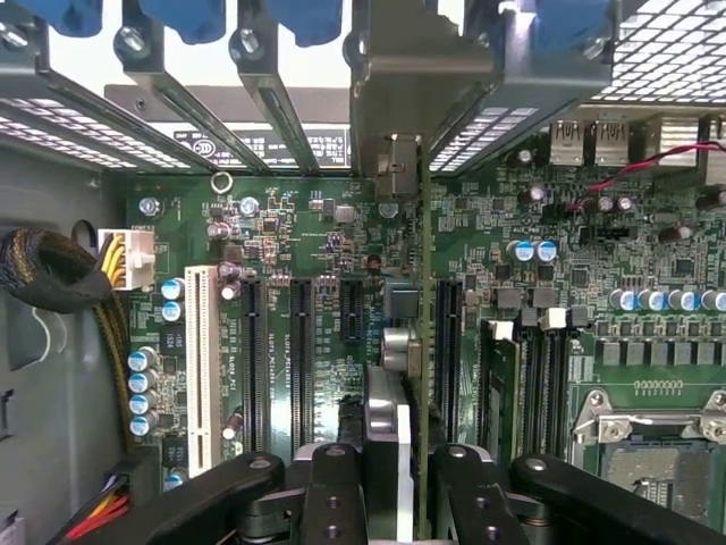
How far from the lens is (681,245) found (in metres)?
0.19

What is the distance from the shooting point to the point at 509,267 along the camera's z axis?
7.51 inches

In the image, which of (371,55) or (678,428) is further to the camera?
(678,428)

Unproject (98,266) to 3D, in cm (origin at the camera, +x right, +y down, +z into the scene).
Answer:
(-9.0, -0.4, 15.1)

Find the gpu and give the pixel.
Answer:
[411,340]

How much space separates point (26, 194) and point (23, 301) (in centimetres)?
3.5

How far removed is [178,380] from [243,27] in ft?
0.51

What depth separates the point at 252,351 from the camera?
7.43 inches

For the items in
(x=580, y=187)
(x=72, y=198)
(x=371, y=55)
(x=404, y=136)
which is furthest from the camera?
(x=580, y=187)

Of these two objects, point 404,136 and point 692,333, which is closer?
point 404,136

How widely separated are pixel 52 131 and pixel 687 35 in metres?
0.16

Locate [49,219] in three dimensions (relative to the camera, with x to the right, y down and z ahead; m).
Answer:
(-0.106, -0.020, 0.150)

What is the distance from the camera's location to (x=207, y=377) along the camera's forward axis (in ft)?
0.59

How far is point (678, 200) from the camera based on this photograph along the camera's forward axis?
0.19 meters

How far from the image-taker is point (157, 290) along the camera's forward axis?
187mm

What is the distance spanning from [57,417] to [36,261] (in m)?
0.06

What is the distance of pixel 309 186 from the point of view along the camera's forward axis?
187 mm

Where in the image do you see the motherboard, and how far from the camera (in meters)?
(307, 244), 0.189 meters

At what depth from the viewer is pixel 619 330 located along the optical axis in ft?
0.63
